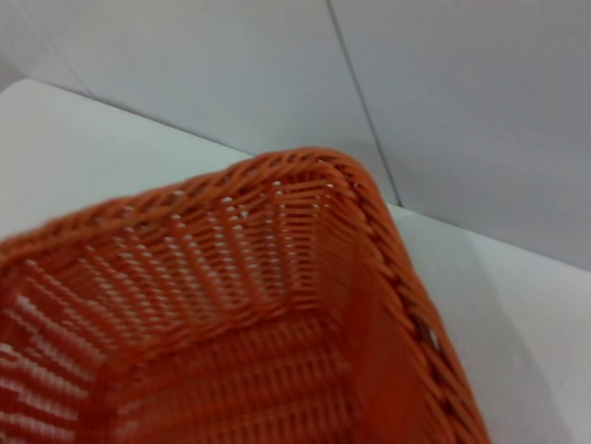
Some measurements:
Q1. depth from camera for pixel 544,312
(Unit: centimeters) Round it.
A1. About 31 centimeters

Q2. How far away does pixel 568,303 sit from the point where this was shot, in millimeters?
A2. About 307 millimeters

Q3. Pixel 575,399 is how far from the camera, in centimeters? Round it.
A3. About 28 centimeters

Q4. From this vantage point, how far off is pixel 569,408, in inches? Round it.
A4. About 11 inches

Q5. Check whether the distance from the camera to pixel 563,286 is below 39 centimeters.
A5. Yes

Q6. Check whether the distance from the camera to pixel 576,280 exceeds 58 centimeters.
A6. No

